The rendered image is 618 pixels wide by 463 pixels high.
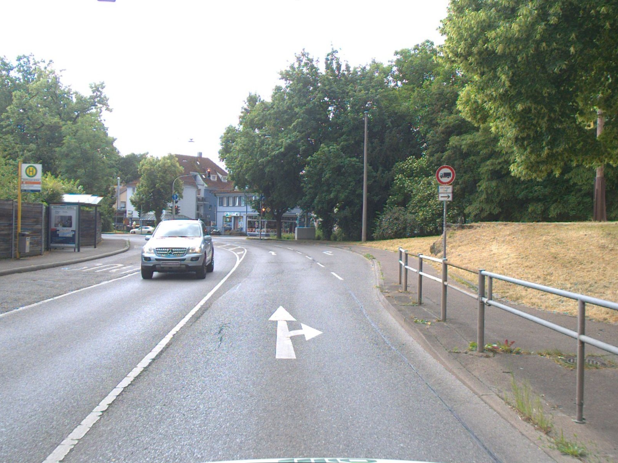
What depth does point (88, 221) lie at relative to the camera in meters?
37.1

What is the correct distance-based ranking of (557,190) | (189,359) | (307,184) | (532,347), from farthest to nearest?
(307,184)
(557,190)
(532,347)
(189,359)

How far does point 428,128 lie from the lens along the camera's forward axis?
53.2 m

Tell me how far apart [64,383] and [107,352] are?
151 cm

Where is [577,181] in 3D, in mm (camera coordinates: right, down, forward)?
(16346, -2927, 38404)

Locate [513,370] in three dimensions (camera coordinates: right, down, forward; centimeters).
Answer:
(212, 138, 651)

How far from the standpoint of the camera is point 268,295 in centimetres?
1413

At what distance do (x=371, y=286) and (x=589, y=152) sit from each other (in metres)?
6.55

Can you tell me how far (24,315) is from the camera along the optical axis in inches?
422

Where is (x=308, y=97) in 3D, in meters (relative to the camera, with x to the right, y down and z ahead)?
(-0.09, -11.51, 56.02)

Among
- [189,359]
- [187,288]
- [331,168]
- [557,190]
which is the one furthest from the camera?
[331,168]

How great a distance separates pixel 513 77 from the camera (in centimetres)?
990

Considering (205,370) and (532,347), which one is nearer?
(205,370)

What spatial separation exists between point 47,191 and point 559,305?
22.0 meters

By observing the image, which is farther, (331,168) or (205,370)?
(331,168)

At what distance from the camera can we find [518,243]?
22.1m

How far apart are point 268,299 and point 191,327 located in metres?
3.90

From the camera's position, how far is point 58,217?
29.9 metres

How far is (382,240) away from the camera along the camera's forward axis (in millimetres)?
46748

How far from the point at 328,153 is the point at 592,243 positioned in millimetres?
32145

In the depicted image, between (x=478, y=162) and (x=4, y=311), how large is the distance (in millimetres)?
39454

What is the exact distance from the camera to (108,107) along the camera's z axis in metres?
50.2

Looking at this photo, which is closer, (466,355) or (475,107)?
(466,355)
